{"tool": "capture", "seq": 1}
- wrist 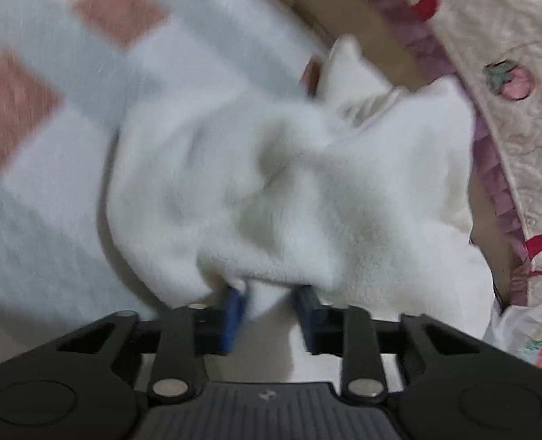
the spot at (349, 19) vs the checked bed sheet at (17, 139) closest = The checked bed sheet at (17, 139).
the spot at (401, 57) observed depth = 40.1 cm.
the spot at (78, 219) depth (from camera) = 16.4 cm.
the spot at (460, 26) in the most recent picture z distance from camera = 32.3 cm.
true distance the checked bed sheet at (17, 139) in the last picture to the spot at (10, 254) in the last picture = 6.6 cm.
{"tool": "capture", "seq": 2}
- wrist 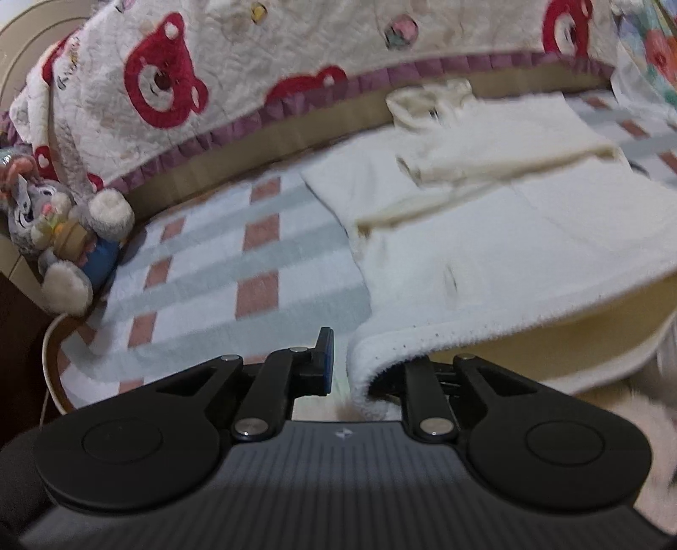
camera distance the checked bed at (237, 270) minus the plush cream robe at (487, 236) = 12.2 cm.
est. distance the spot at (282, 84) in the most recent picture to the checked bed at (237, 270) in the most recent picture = 37.7 cm.
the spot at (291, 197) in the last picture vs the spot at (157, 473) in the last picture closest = The spot at (157, 473) in the last picture.
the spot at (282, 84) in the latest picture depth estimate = 54.8 cm.
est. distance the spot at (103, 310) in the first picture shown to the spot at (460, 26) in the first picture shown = 47.8 cm.
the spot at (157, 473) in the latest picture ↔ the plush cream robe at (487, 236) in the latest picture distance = 39.2 cm.
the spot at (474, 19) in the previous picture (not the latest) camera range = 30.7 cm.
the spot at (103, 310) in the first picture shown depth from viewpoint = 16.2 cm.
